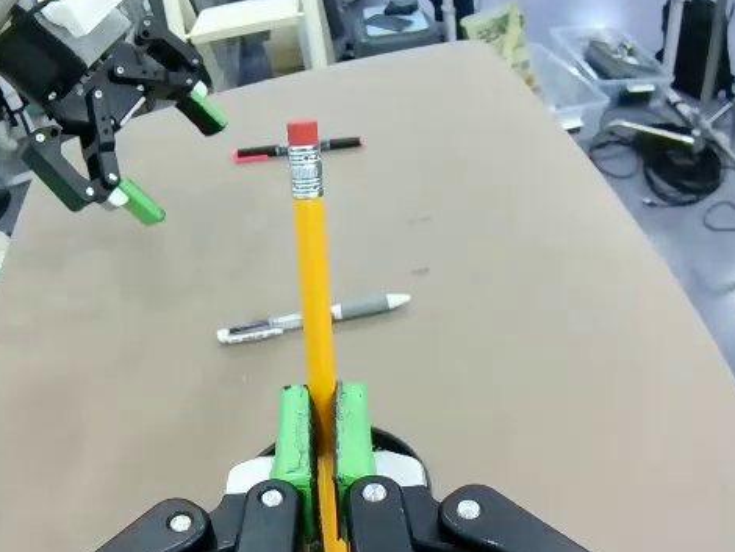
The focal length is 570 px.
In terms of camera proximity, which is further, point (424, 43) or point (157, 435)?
point (424, 43)

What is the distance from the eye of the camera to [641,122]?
6.566ft

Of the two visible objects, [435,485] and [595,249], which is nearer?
[435,485]

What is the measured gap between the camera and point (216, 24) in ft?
4.654

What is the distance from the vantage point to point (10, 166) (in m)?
2.191

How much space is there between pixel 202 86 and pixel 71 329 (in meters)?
0.231

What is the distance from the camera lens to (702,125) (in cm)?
166.0

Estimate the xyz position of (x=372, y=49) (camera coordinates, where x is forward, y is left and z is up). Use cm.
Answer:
(171.8, -2.7, 72.5)

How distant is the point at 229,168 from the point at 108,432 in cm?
29.8

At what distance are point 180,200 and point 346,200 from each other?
6.59 inches

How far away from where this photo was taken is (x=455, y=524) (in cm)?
8.8

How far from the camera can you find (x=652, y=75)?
6.689ft

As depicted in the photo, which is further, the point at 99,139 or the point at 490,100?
the point at 490,100

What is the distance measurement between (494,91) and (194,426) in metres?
0.461

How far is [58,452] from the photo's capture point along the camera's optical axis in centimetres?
35.3

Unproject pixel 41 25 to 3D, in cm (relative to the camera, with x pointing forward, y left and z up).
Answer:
(27.1, 18.7, 15.0)

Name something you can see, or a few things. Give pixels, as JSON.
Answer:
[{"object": "pencil", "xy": [313, 261]}]

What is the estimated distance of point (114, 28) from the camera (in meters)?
0.309
